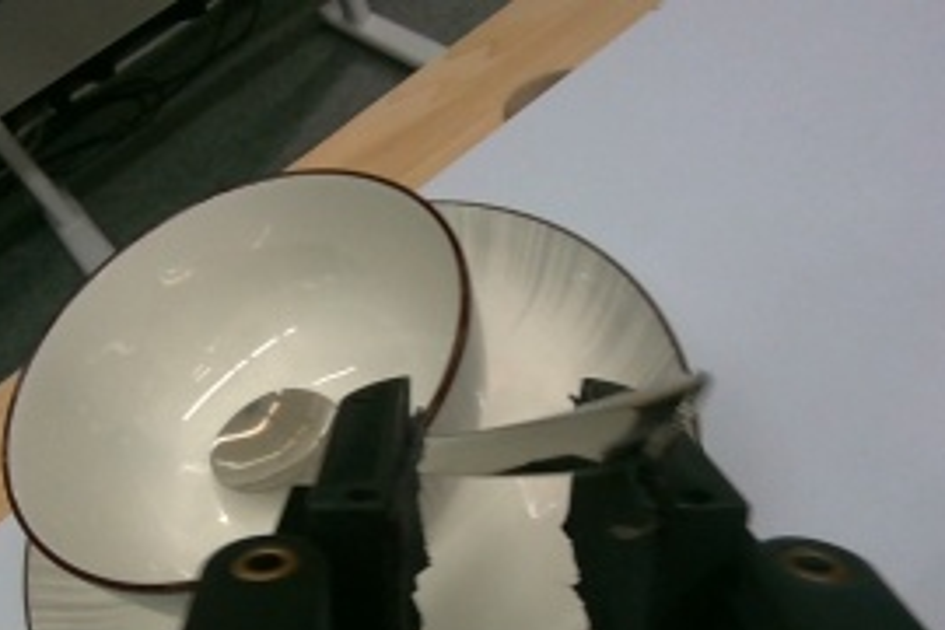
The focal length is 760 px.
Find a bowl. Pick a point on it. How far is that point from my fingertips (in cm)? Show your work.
Where the fingertips would meet: at (488, 471), depth: about 11.4 cm
Bowl: at (295, 285), depth: about 21.3 cm
Ahead = object depth - fingertip depth = 21.3 - 11.4 = 9.9 cm
Right of the fingertips: about -4.5 cm
Down from the fingertips: about -4.5 cm
Total distance = sqrt(ahead^2 + right^2 + down^2) = sqrt(9.9^2 + (-4.5)^2 + (-4.5)^2) = 11.8 cm
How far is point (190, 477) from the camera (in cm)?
20.8
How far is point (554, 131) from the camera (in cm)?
30.0
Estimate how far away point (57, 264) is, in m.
1.519
